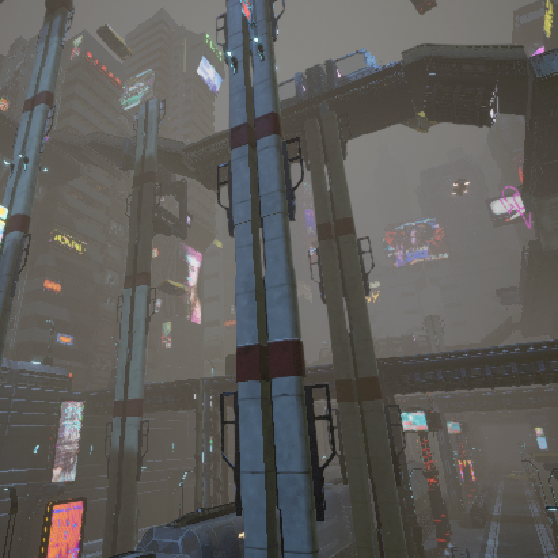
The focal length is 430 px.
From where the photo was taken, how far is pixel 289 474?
41.7 feet

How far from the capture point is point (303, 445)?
12.9 meters

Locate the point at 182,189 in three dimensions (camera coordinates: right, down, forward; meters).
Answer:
(-9.60, -8.91, 41.28)

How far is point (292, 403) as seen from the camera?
1322 centimetres

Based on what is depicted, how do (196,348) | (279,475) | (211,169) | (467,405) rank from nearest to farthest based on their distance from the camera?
1. (279,475)
2. (211,169)
3. (467,405)
4. (196,348)

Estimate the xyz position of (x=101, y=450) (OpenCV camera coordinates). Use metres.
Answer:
(-16.96, 15.97, 41.07)

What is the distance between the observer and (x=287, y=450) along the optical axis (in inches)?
509

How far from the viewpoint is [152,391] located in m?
37.2

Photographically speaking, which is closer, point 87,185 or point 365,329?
point 365,329

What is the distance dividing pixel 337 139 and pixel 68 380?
3153 cm

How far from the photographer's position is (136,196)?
3462cm

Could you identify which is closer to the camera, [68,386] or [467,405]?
[68,386]

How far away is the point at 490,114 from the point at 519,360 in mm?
15103

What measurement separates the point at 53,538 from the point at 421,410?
31.0 metres

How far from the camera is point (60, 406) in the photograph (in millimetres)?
36849

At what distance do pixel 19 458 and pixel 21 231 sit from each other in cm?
2098

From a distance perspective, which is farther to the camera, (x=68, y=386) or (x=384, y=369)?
(x=68, y=386)

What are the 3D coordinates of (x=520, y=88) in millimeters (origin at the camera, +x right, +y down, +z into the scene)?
(14668, -11813, 27507)

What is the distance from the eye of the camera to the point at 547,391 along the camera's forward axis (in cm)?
5228

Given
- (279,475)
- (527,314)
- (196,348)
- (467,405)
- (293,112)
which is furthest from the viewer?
(196,348)

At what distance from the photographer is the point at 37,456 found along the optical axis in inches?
1372

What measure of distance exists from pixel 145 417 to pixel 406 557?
33464mm

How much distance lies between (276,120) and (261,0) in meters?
7.05
